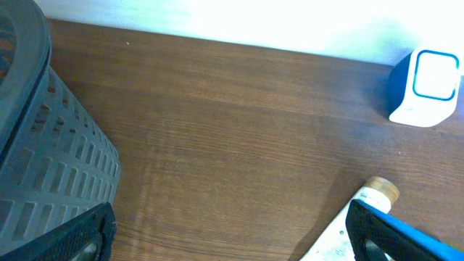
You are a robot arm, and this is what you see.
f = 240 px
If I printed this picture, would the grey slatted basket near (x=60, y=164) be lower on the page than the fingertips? No.
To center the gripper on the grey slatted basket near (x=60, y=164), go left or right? Left.
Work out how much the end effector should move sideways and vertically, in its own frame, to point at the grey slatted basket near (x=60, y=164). 163 mm left / 53 mm down.
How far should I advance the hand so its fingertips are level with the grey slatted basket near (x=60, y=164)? Around 114 mm.
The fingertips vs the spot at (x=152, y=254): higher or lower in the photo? Higher.
